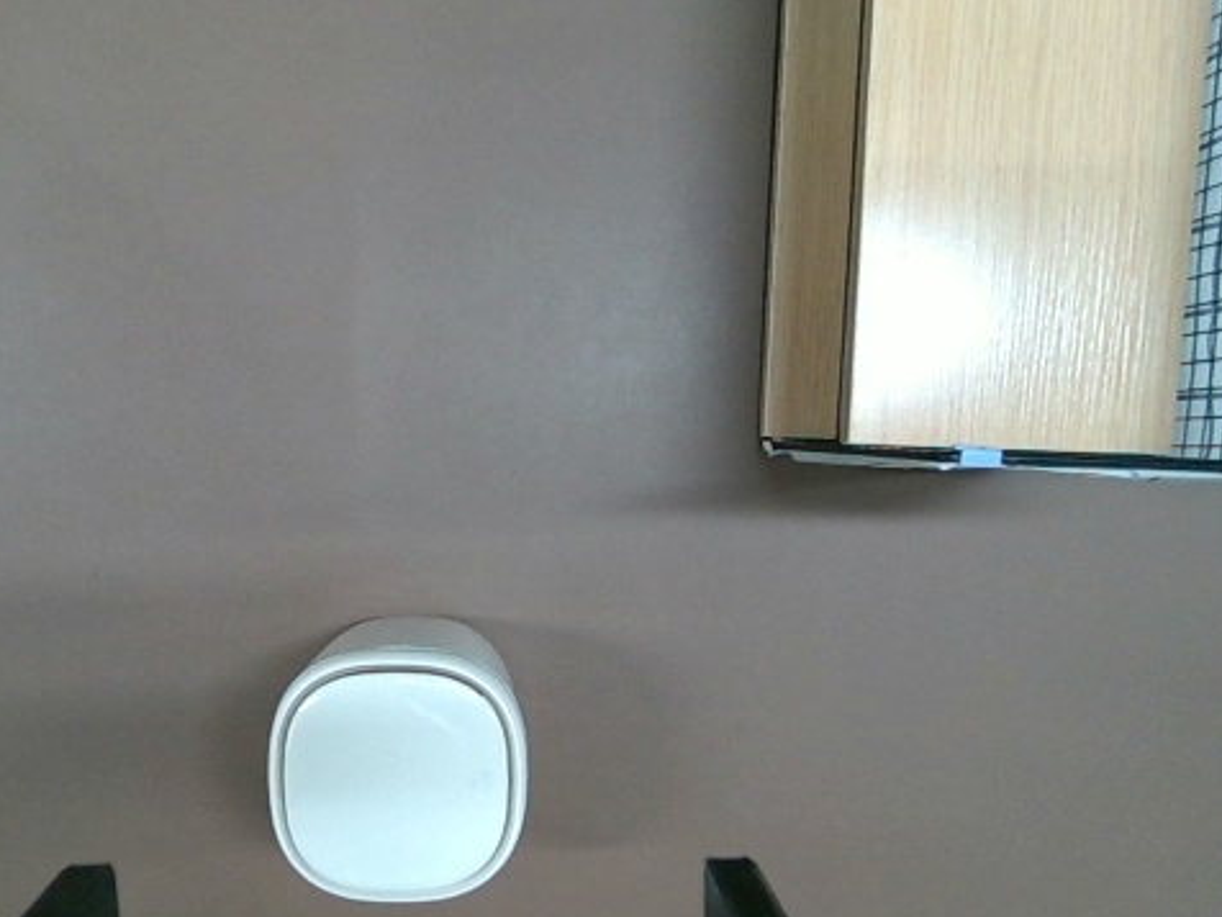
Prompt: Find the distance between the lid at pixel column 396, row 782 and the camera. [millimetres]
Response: 510 mm.

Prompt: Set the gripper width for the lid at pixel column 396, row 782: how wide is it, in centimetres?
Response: 12.6 cm.

